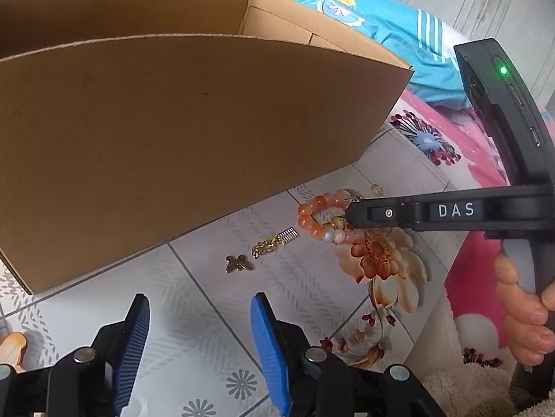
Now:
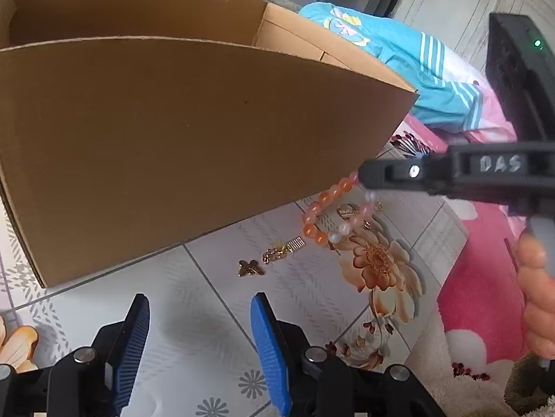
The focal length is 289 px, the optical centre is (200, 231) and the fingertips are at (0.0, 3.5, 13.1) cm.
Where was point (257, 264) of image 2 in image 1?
[245, 259]
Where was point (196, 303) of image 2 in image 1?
[182, 302]
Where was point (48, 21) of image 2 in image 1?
[27, 29]
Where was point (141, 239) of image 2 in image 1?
[120, 241]
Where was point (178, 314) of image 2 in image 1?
[162, 314]
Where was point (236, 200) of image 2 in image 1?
[217, 194]
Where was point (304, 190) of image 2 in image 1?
[297, 178]
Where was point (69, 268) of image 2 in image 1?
[52, 275]
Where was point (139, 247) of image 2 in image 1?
[120, 250]
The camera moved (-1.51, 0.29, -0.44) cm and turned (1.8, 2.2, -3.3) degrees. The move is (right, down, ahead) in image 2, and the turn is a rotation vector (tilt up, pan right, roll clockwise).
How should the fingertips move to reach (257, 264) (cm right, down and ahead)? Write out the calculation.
Match in image 1: (245, 259)
Lens distortion: small
Without the rotation = (245, 259) rotated by (-1.8, -2.2, 3.3) degrees = (232, 270)
Parallax in x = 232 − 257 = -25 px
Pixels from centre = 232 − 200 = 32 px
Depth = (focal length × move right − pixels from centre × move ahead) ÷ parallax = (289 × (-1.51) − 32 × (-0.44)) ÷ (-25) = (-436.39 − (-14.08)) ÷ (-25) = -422.31 ÷ (-25) = 16.9 cm
Right of the camera = (x − centre x) × depth ÷ focal length = (257 − 200) × 16.9 ÷ 289 = 3.3 cm
Down from the camera = (y − centre y) × depth ÷ focal length = (264 − 231) × 16.9 ÷ 289 = 1.9 cm
From the fingertips = (right, down, depth) − fingertips = (3.3, 1.9, 16.9) − (0.0, 3.5, 13.1) = (3.3, -1.6, 3.8) cm
Would closing now pinch that exact spot? no
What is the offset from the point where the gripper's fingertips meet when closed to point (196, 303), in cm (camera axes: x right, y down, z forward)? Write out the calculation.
Match in image 1: (182, 302)
Lens distortion: small
Without the rotation = (182, 302) rotated by (-1.8, -2.2, 3.3) degrees = (166, 310)
Parallax in x = 166 − 196 = -30 px
Pixels from centre = 166 − 200 = -34 px
Depth = (focal length × move right − pixels from centre × move ahead) ÷ parallax = (289 × (-1.51) − (-34) × (-0.44)) ÷ (-30) = (-436.39 − 14.96) ÷ (-30) = -451.35 ÷ (-30) = 15.0 cm
Right of the camera = (x − centre x) × depth ÷ focal length = (196 − 200) × 15.0 ÷ 289 = -0.2 cm
Down from the camera = (y − centre y) × depth ÷ focal length = (303 − 231) × 15.0 ÷ 289 = 3.7 cm
From the fingertips = (right, down, depth) − fingertips = (-0.2, 3.7, 15.0) − (0.0, 3.5, 13.1) = (-0.2, 0.2, 1.9) cm
Would closing now pinch that exact spot? no
